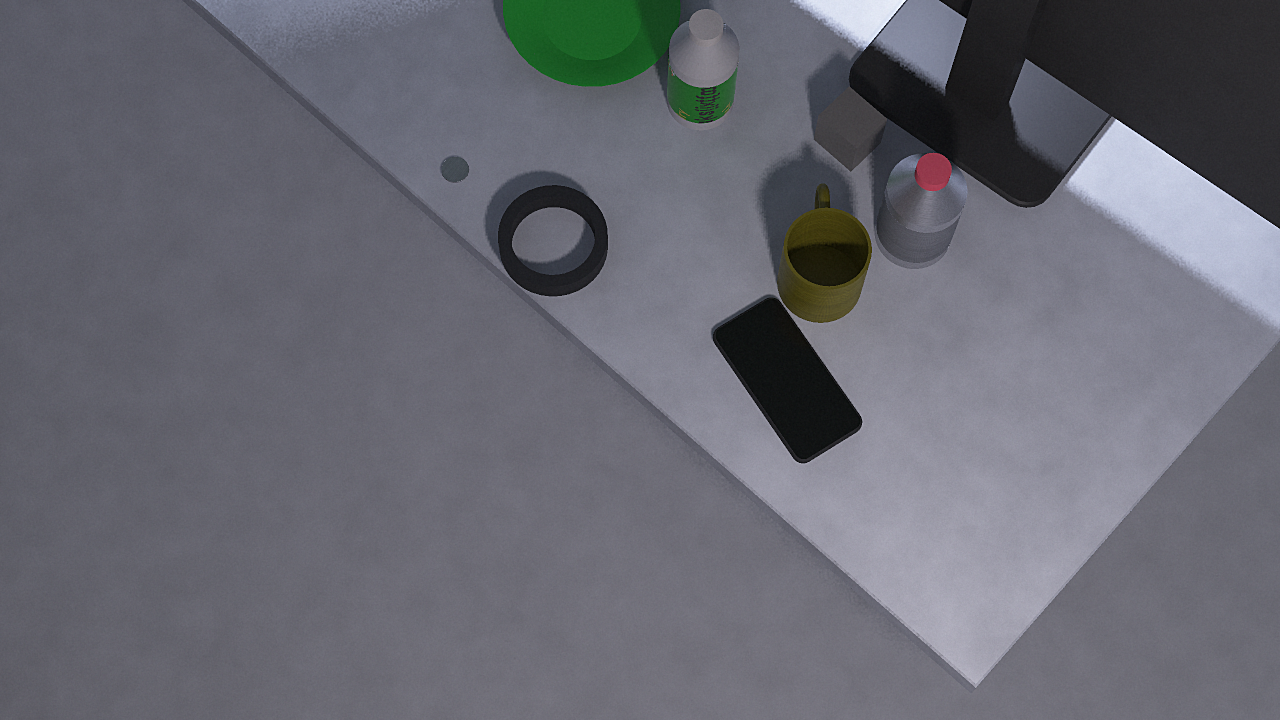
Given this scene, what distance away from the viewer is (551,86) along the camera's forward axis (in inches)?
79.50

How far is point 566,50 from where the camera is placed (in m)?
2.027

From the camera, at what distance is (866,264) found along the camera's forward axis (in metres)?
1.874

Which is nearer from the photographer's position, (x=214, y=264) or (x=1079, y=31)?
(x=1079, y=31)

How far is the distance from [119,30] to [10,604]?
2.470 ft

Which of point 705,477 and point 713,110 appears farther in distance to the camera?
point 705,477

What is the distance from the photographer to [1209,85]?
5.811ft

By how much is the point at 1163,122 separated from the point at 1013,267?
19.2cm

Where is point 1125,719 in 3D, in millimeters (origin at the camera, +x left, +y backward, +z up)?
(-559, -2495, -414)

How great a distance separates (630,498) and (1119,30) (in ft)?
3.233

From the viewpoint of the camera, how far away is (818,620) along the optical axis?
2.530 meters

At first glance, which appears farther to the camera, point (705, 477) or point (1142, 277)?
point (705, 477)

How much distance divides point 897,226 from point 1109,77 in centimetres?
22.1

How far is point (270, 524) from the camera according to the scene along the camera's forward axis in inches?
100.88

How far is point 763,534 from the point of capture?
2.564m

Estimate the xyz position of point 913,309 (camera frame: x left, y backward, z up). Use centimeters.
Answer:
(-24.6, -194.9, 4.5)

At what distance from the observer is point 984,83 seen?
195.6 centimetres
